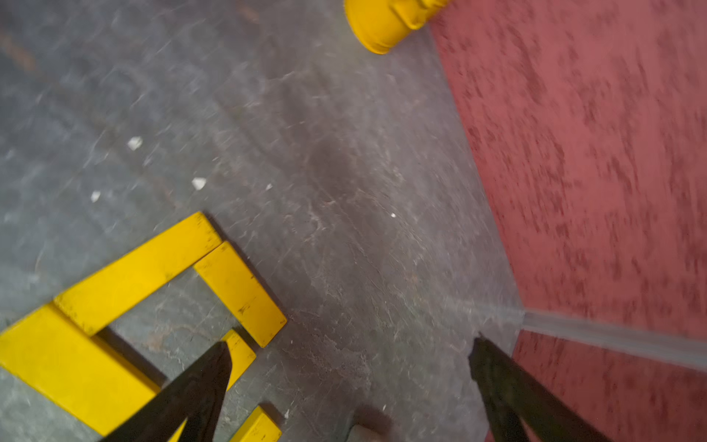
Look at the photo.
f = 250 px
**the depth at point (621, 53), in centimeters? Round it. Tell me briefly.**
From where the picture was taken, point (621, 53) is about 34cm away.

**Is point (297, 335) nearer to the camera than point (337, 41), or the other way round? Tell me briefly.**
Comparing point (337, 41) and point (297, 335), the smaller distance from the camera belongs to point (297, 335).

**Please verify whether the lens is less than 40cm from point (295, 329). Return a boolean.**
True

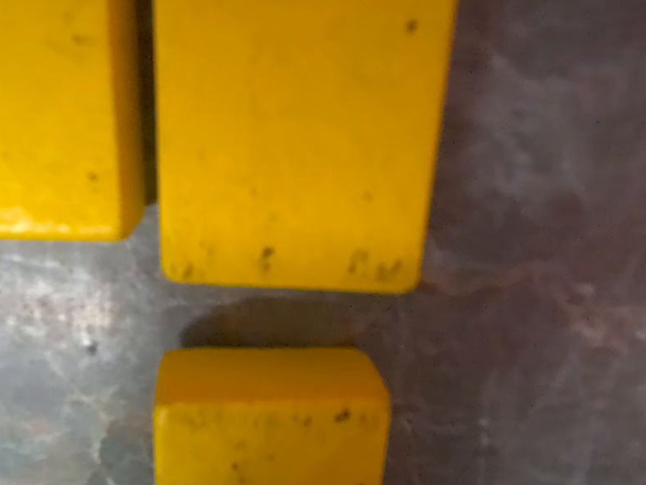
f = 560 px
**the depth at point (329, 424), in centimeters? Round it. Tell me briefly.**
From where the picture was taken, point (329, 424) is about 7cm away.

**Is point (127, 124) nearer to the camera than point (571, 296), or the other way round? Tell me briefly.**
Comparing point (571, 296) and point (127, 124), the smaller distance from the camera belongs to point (127, 124).

**Please verify whether the lens is less than 3cm from point (286, 109). Return a boolean.**
False

